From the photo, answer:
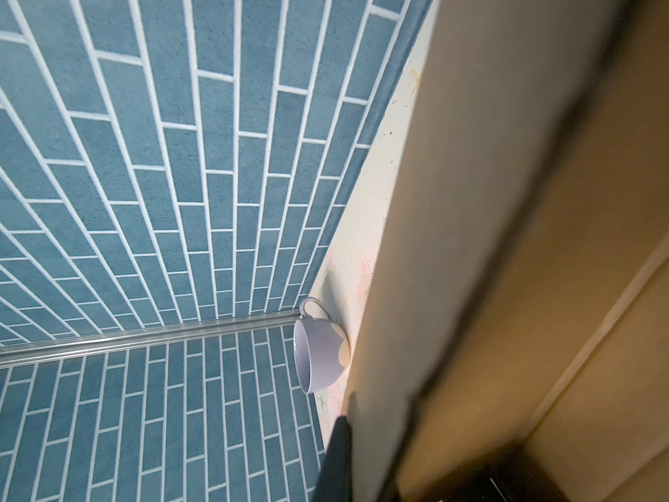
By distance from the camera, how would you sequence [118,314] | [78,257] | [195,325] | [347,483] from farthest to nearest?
[195,325], [118,314], [78,257], [347,483]

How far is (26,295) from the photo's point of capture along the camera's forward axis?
54.5cm

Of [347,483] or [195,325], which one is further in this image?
[195,325]

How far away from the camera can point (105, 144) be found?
0.360m

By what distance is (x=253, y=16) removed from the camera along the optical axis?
0.293 metres

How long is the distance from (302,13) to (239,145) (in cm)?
16.6

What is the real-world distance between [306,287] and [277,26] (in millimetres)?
568

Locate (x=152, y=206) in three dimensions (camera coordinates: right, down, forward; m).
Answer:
(-0.270, -0.060, 0.449)

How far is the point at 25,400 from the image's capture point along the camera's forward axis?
0.639 m

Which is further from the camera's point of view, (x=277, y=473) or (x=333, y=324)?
(x=277, y=473)

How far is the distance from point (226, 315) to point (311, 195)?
18.29 inches

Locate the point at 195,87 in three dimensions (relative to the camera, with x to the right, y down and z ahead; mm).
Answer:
(-151, -166, 331)

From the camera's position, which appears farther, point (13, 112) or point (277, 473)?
point (277, 473)

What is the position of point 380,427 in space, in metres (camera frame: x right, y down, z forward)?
(0.011, 0.039, 0.067)

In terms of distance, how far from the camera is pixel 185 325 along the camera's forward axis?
2.563 feet

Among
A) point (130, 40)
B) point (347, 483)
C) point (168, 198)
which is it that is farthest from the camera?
point (168, 198)

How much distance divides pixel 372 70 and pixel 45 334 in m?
0.836

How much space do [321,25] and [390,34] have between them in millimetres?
80

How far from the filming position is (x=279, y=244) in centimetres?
60.0

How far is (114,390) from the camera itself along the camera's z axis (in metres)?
0.686

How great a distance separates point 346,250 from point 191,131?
276 mm

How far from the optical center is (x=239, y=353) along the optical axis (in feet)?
2.620

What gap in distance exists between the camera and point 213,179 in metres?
0.434
